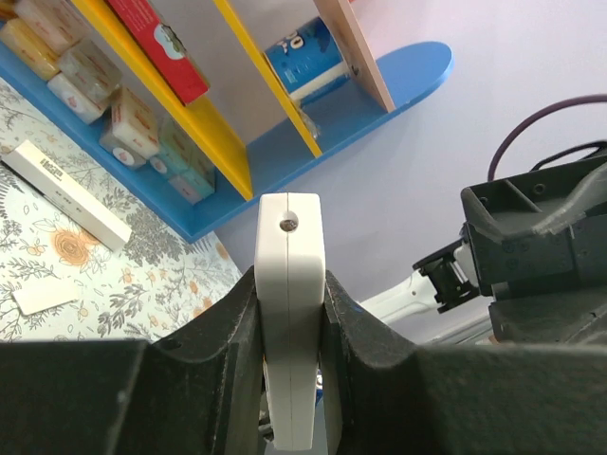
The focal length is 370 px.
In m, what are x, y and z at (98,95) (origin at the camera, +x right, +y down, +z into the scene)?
(-0.278, -0.191, 0.517)

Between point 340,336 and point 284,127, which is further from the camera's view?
point 284,127

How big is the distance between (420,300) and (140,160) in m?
0.479

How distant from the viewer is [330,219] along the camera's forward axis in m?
0.798

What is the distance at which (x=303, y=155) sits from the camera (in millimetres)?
616

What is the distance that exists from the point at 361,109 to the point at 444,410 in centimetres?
62.4

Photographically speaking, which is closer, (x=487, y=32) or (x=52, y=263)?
(x=52, y=263)

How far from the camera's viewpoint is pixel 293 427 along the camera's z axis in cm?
17.3

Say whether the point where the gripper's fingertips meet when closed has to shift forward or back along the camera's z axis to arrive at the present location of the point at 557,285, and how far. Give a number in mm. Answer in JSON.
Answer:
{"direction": "forward", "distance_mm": 68}

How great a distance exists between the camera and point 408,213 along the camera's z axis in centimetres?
79.3

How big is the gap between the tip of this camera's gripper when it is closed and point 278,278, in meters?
0.051

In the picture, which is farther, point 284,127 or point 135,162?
point 284,127

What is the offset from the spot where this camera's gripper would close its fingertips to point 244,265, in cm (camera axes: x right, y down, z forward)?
(-11.2, 5.8, 66.5)

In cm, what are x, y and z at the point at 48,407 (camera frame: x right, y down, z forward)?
(-2.0, 1.5, 3.0)

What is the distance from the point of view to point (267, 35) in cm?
72.9

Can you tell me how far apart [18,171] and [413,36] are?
2.197ft

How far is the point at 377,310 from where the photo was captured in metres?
0.564

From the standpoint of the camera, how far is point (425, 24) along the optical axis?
0.687 metres

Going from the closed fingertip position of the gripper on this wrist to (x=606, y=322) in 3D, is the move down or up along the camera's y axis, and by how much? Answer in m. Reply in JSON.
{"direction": "down", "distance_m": 0.024}

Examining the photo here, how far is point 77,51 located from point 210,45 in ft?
0.952

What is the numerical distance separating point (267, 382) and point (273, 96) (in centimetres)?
69.9

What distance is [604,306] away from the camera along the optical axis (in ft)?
0.572

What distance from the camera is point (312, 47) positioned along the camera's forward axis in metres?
0.543

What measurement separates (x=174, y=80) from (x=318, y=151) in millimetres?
232

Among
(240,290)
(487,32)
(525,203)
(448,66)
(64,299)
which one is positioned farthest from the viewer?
(487,32)

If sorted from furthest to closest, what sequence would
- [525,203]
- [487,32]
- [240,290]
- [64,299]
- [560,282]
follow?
[487,32] > [64,299] > [560,282] > [525,203] > [240,290]

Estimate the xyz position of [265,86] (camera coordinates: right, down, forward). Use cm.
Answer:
(-6.3, -29.1, 74.9)
